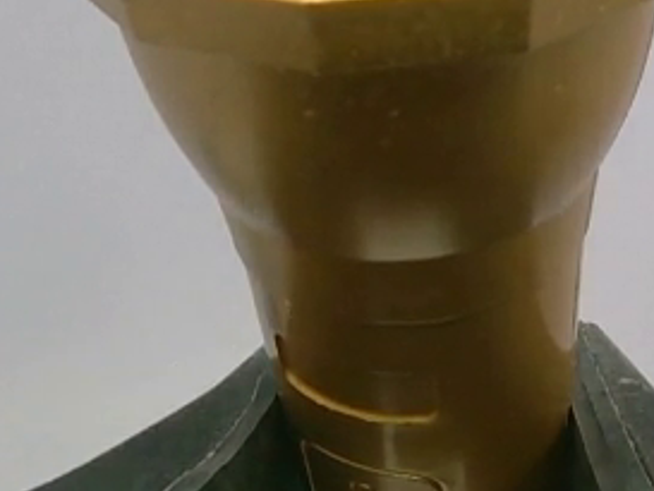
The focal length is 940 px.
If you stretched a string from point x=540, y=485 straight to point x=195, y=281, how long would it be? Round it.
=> 41cm.
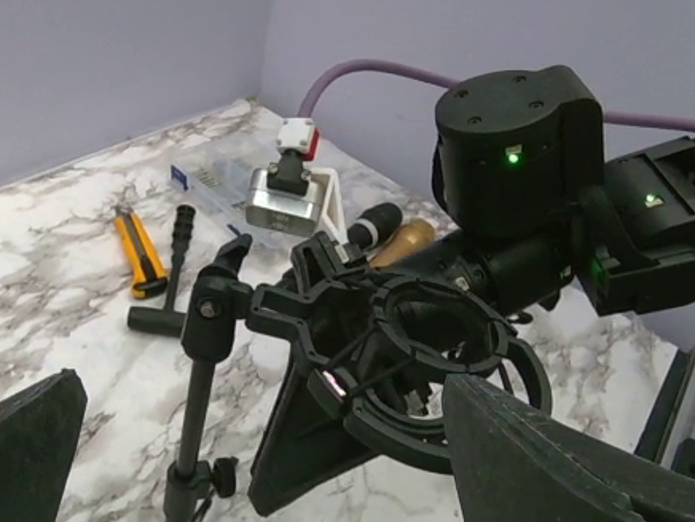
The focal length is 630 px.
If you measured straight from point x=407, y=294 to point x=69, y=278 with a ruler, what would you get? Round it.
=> 47cm.
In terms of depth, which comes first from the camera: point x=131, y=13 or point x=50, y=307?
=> Point x=50, y=307.
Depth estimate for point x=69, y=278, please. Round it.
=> 61cm.
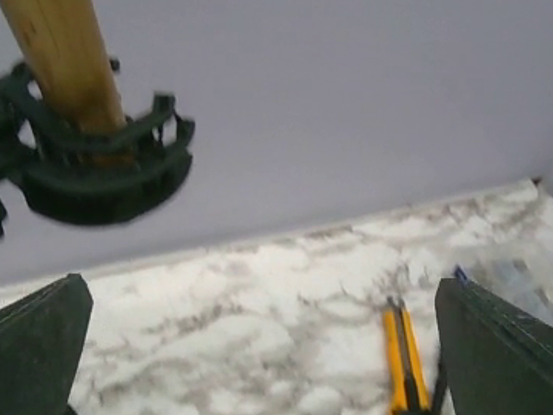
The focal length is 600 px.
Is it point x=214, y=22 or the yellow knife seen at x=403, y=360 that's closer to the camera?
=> Point x=214, y=22.
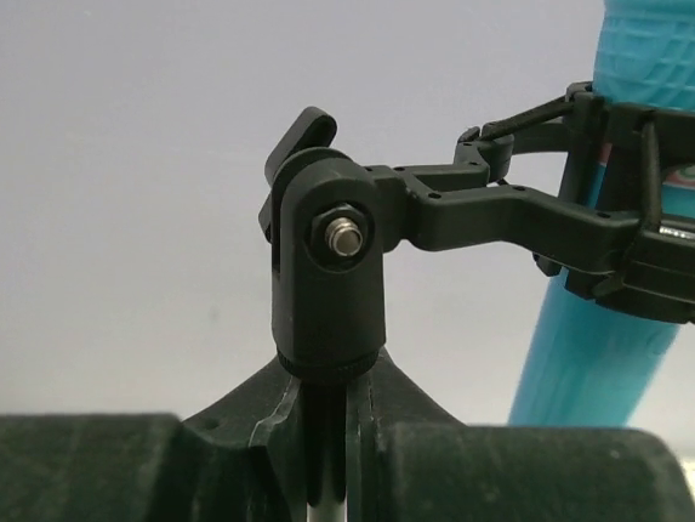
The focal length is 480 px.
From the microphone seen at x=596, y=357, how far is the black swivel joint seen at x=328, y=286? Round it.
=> 8cm.
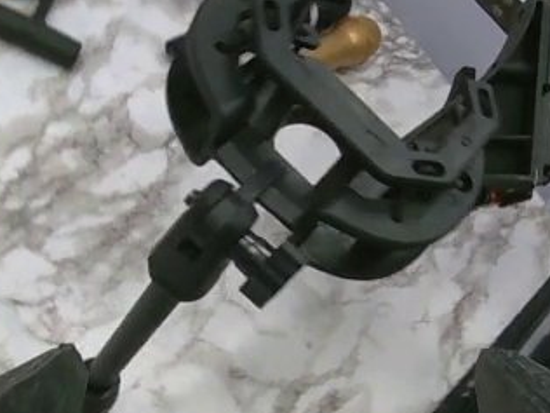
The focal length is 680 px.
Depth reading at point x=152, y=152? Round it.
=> 55cm.
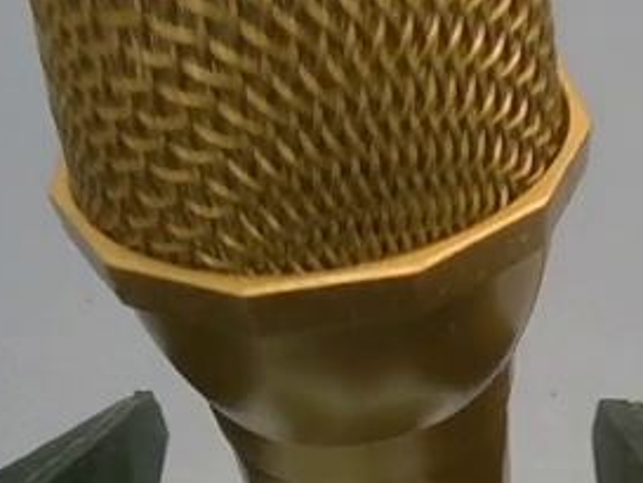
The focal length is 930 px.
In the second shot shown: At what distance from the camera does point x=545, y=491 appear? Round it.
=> 9cm.
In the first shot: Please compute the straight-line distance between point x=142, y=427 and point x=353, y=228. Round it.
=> 48cm.
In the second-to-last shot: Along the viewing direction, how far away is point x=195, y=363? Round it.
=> 47cm.
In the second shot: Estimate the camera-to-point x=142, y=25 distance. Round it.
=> 77cm.
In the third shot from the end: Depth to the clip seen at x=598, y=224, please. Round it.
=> 8cm.
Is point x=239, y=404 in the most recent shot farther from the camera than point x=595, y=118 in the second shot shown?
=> No.
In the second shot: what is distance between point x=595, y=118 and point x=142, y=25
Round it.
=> 66cm.
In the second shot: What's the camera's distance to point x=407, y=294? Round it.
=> 26cm.
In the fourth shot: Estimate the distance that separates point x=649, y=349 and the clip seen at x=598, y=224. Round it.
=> 5cm.
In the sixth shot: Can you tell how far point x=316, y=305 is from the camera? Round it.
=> 7cm.
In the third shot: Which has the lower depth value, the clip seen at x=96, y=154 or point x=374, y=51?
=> The clip seen at x=96, y=154.
